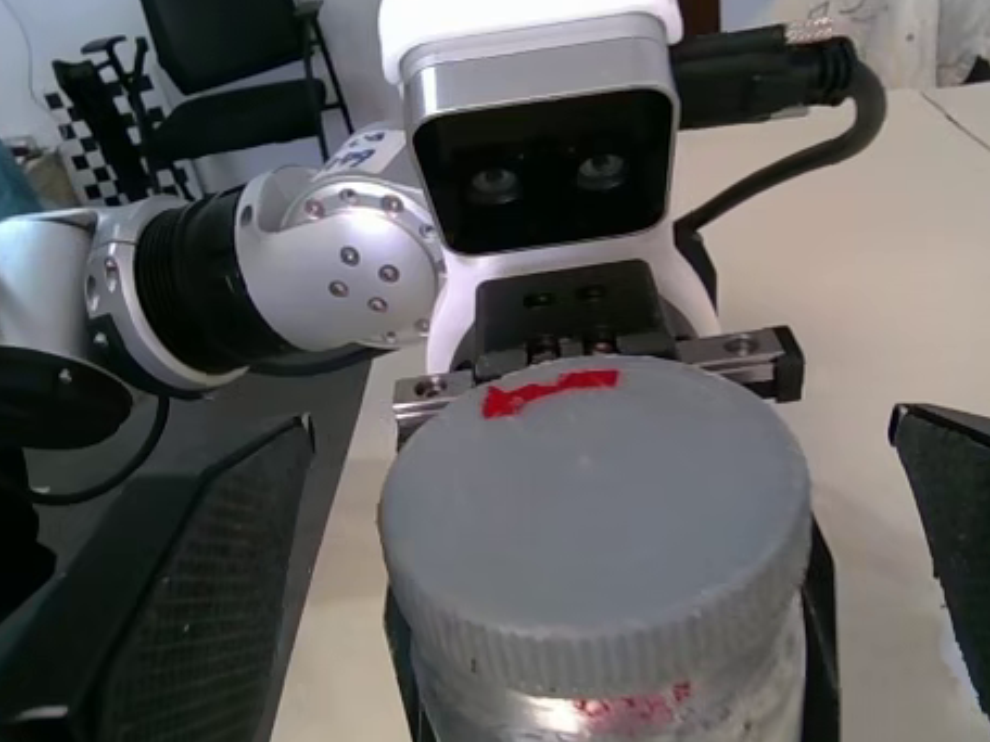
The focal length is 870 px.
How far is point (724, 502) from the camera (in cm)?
8.4
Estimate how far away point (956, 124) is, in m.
0.614
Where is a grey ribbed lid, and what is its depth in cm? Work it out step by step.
Location: (589, 539)
Edge pixels: (381, 527), (808, 527)
Size in the image = 808 - 381 = 427 px
Real size ≈ 4.3 cm
Distance from the camera = focal length * real size / size in the image = 870 * 4.3 / 427 = 8.8 cm
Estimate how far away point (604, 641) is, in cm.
7.3
